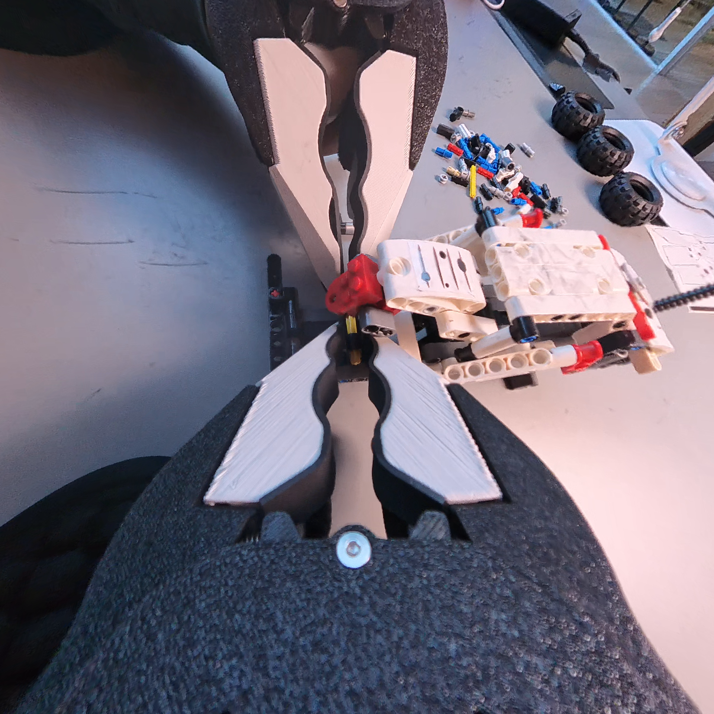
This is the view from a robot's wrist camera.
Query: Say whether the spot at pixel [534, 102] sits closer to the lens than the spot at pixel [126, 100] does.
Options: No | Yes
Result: No
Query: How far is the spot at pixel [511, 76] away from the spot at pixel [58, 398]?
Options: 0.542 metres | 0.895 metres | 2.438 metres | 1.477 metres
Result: 0.542 metres
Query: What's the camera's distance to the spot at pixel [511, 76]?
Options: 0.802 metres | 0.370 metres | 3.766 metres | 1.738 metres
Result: 0.370 metres
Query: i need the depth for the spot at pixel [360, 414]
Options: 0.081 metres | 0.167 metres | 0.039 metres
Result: 0.167 metres
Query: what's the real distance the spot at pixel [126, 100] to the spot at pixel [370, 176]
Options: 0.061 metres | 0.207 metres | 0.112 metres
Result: 0.207 metres
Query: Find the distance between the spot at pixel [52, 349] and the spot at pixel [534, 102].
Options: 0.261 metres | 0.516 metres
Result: 0.516 metres
